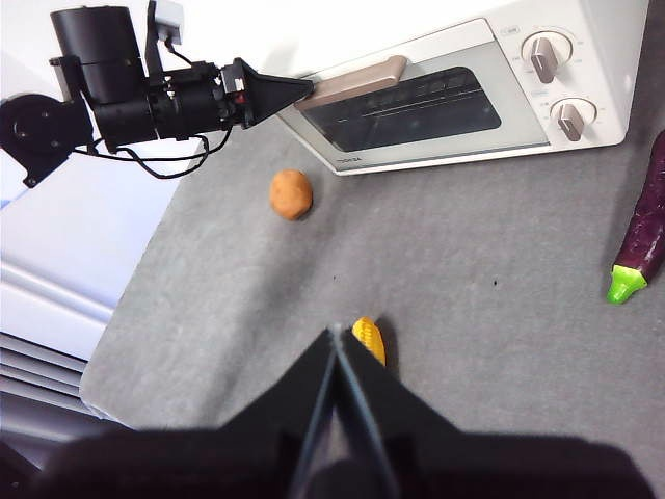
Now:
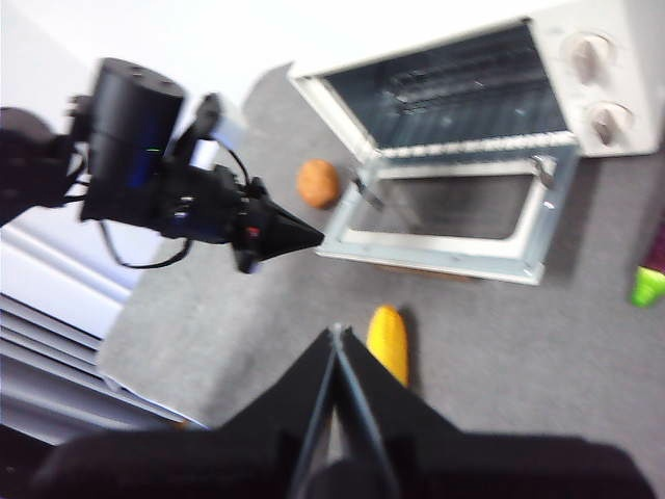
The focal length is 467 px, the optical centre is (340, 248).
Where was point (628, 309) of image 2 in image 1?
[603, 306]
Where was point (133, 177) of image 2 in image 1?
moved
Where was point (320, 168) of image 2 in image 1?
[291, 178]
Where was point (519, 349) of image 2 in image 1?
[497, 354]
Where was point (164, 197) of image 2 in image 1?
moved
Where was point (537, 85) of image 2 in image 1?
hidden
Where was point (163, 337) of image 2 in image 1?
[144, 361]
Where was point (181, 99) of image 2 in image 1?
moved
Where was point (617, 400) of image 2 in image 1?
[598, 402]
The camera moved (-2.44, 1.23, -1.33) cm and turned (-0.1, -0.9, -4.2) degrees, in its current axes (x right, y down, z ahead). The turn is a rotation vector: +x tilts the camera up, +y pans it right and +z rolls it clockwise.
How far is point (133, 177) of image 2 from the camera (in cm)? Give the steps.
In image 1: it moved, so can't triangulate
Estimated depth ≈ 37.9 cm
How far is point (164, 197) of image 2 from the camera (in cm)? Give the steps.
In image 1: it moved, so can't triangulate
Estimated depth ≈ 40.1 cm
